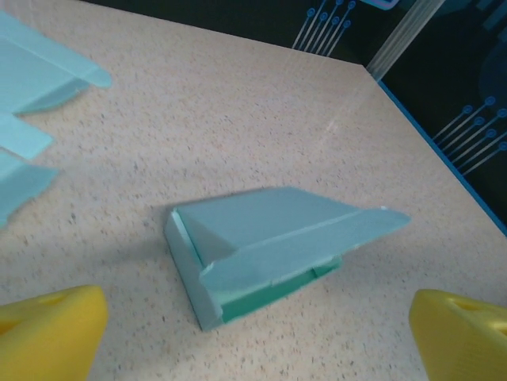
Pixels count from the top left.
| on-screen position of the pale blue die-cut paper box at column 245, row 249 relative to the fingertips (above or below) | above |
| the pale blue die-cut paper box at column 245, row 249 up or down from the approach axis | down |
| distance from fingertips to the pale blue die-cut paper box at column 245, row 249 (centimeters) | 11.5 |
